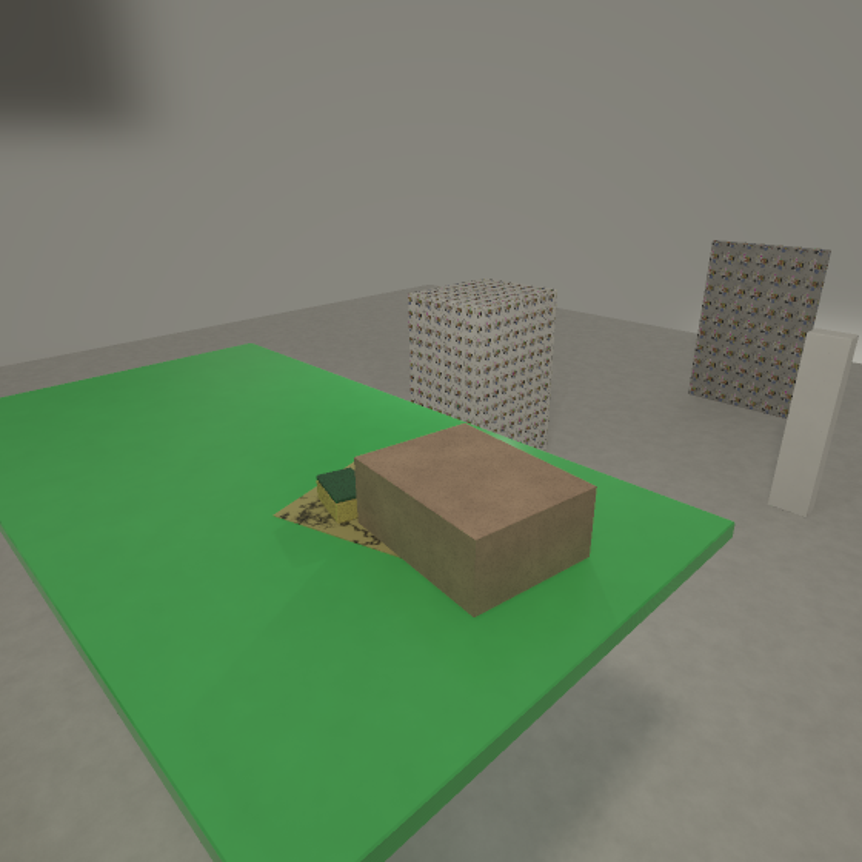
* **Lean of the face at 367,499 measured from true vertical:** 0 deg
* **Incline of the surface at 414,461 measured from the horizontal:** 0 deg
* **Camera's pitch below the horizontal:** 23 deg
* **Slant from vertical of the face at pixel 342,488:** 90 deg
